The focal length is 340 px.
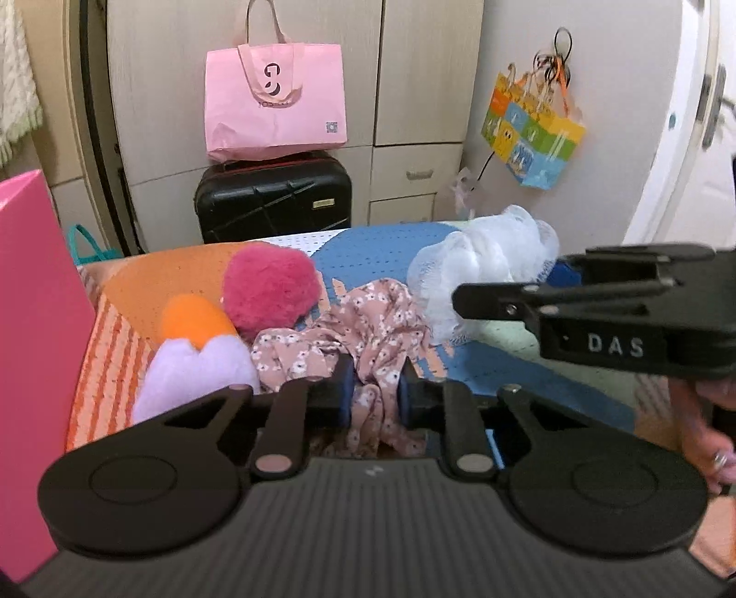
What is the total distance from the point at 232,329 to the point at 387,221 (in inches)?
40.92

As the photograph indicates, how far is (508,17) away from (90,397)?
3.929 feet

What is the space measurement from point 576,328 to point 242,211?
0.699 meters

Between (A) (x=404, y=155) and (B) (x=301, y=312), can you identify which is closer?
(B) (x=301, y=312)

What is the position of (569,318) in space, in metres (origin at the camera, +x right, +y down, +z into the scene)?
(0.066, 0.011, 0.100)

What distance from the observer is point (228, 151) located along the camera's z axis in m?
0.658

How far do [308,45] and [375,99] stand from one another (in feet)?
0.902

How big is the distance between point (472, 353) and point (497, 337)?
0.022 metres

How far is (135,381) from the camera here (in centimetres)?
15.3

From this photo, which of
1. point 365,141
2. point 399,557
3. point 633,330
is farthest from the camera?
point 365,141

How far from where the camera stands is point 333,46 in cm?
66.0

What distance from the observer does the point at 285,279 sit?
0.185m

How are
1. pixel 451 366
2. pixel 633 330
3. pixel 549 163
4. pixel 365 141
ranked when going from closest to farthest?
1. pixel 633 330
2. pixel 451 366
3. pixel 549 163
4. pixel 365 141

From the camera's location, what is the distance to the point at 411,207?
1.174 metres

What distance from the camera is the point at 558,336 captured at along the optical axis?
10.5 centimetres

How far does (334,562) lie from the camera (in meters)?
0.035

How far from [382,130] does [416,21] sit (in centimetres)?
35.6

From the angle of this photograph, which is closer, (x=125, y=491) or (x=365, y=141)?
(x=125, y=491)

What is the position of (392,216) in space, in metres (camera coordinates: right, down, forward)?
(0.071, -0.230, 1.166)

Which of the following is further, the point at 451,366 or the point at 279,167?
the point at 279,167

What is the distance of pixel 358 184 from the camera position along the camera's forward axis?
3.380ft

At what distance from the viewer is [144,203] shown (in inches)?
29.84

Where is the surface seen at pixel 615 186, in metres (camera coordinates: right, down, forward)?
(0.541, -0.215, 0.601)
